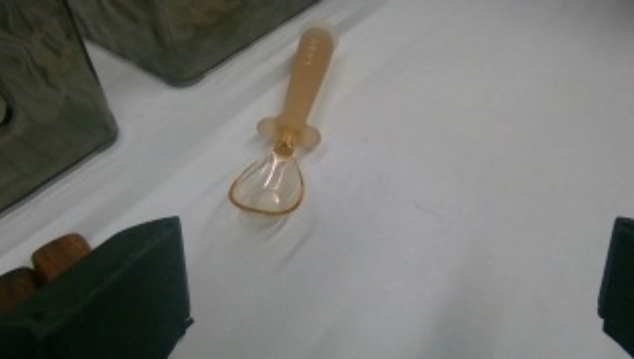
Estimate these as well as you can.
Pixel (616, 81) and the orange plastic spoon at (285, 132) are twenty centimetres apart.
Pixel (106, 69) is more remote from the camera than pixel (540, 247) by seven centimetres.
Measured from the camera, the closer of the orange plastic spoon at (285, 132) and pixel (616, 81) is the orange plastic spoon at (285, 132).
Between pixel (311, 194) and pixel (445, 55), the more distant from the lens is pixel (445, 55).
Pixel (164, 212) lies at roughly seventeen centimetres from the camera.
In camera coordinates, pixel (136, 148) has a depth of twenty centimetres.
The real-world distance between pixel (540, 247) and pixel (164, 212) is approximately fifteen centimetres.
